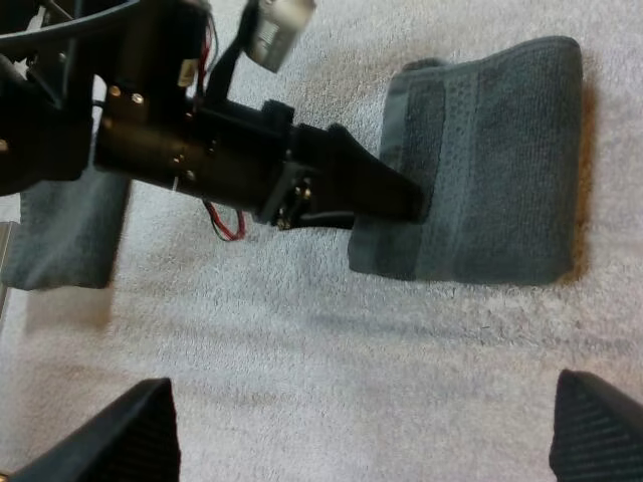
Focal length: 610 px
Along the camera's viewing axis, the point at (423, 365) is 376 millimetres out.
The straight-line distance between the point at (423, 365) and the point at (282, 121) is 170 millimetres.
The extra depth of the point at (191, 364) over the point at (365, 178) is 139 millimetres.
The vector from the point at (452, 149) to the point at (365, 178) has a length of 78 millimetres.
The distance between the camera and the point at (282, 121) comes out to 325 millimetres.
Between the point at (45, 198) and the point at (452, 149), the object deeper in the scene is the point at (45, 198).
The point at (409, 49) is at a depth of 441 millimetres.
